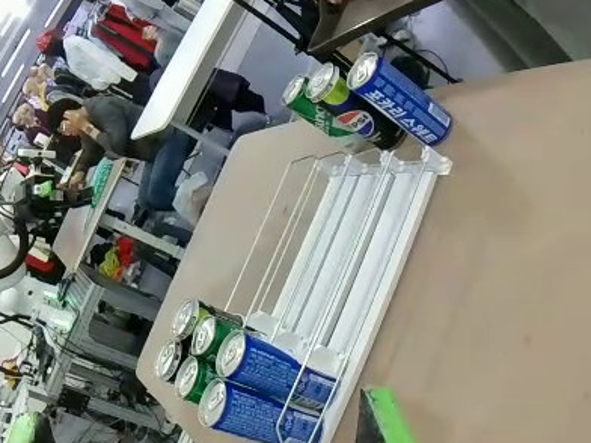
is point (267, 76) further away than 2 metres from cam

yep

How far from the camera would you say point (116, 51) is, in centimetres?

about 418.4 centimetres

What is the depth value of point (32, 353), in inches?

about 102.5 inches

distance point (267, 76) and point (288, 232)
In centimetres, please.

about 320.1 centimetres

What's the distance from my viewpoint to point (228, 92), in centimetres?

about 335.7 centimetres

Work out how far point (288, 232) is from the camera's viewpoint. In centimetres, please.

about 86.0 centimetres

